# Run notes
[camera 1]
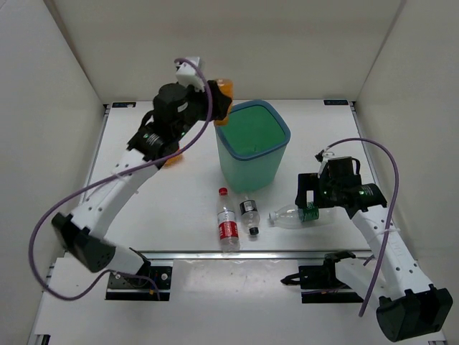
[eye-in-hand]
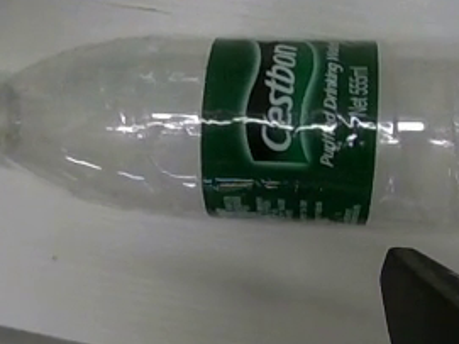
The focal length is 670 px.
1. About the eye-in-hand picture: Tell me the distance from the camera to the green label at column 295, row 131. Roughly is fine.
About 21 cm.
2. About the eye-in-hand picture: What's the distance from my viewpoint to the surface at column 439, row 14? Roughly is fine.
About 25 cm.
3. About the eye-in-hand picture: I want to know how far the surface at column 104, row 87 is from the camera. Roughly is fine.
About 24 cm.
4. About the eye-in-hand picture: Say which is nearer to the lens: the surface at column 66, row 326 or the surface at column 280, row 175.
The surface at column 280, row 175.
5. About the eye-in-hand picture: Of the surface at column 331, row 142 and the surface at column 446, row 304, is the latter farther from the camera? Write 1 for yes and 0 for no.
0
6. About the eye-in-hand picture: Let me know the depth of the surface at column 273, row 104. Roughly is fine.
About 21 cm.
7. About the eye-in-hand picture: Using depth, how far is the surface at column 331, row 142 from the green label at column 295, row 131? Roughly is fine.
About 1 cm.
